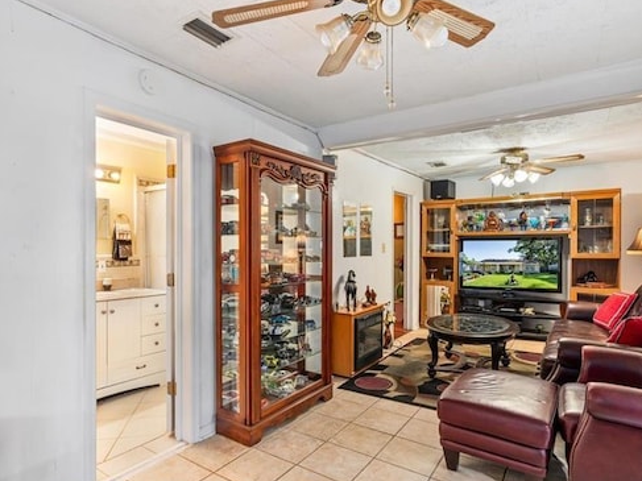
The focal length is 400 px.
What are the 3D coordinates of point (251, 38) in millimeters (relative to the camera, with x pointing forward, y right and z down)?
(2298, -410, -1164)

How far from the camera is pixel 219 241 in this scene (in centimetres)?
287

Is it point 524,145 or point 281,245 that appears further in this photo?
point 524,145

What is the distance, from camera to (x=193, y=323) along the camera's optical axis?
270 cm

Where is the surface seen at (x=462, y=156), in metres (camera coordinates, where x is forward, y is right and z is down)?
(5.27, 1.79, -1.08)

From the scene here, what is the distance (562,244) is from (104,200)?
597 cm

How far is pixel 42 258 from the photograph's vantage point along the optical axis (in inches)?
74.6

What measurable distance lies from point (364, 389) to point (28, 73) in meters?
3.46

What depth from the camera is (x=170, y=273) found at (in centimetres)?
278

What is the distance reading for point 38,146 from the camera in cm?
188

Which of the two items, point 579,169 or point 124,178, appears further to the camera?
point 579,169

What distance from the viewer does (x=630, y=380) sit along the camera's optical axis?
101 inches

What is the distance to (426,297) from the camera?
21.5 ft

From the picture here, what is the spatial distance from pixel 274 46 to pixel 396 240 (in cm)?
483

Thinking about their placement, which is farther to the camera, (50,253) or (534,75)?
(534,75)

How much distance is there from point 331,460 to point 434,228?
4.81 m

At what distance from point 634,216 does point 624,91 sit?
11.9 ft

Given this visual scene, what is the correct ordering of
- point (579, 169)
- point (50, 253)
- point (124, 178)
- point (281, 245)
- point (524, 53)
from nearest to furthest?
point (50, 253), point (524, 53), point (281, 245), point (124, 178), point (579, 169)

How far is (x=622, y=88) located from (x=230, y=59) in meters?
2.58

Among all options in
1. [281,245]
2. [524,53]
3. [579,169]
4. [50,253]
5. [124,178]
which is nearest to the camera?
[50,253]

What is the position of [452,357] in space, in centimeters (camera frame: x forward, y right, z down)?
(470, 151, 136)

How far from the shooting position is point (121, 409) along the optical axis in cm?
323

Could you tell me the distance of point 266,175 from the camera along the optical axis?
114 inches
